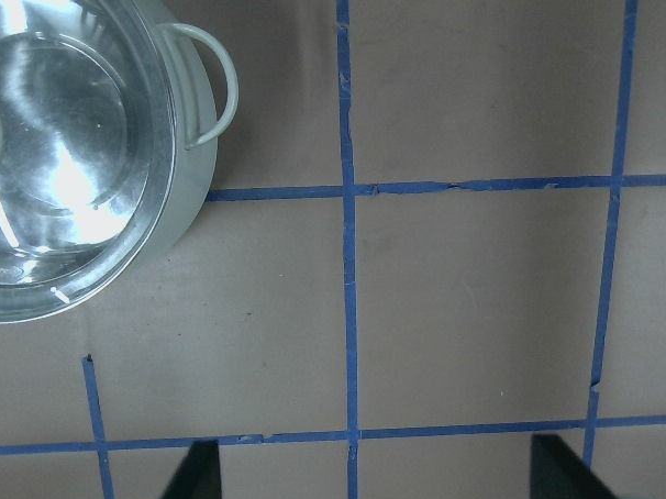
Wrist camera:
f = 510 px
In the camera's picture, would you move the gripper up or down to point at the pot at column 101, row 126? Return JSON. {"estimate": "up"}
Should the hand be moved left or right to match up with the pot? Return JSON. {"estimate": "left"}
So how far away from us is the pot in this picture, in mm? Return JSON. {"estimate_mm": 389}
